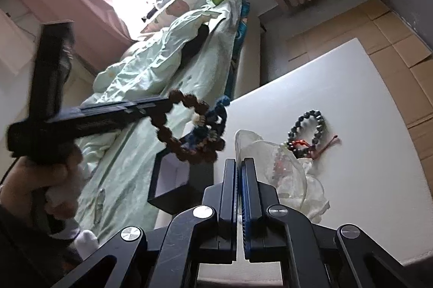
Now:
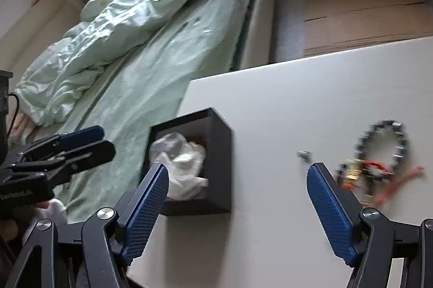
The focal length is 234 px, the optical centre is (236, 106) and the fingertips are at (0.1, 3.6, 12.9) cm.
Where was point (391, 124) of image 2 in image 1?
[313, 113]
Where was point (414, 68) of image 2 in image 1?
[335, 69]
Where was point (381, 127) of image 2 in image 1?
[306, 117]
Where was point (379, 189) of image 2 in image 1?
[306, 158]
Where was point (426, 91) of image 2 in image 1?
[343, 81]
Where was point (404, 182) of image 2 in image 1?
[324, 149]
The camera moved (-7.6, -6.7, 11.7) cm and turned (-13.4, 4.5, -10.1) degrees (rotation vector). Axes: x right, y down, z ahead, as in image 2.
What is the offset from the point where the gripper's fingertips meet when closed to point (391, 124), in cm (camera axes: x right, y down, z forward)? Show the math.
Match in image 1: (313, 113)
Lens distortion: too large to triangulate
Estimated depth ≈ 20.4 cm
Right of the camera ≈ 16.2 cm
Down from the camera ≈ 1.9 cm
Offset = (right, down, depth) − fingertips = (16.2, 1.9, 20.4) − (0.1, 3.6, 12.9) = (16.1, -1.7, 7.5) cm
Between the fingers? no
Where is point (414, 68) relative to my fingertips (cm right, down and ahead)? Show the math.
Match in image 1: (335, 69)
Lens distortion: too large to triangulate
Estimated depth ≈ 22.6 cm
Right of the camera ≈ 22.2 cm
Down from the camera ≈ -4.7 cm
Offset = (right, down, depth) − fingertips = (22.2, -4.7, 22.6) − (0.1, 3.6, 12.9) = (22.1, -8.3, 9.7) cm
Between the fingers? no
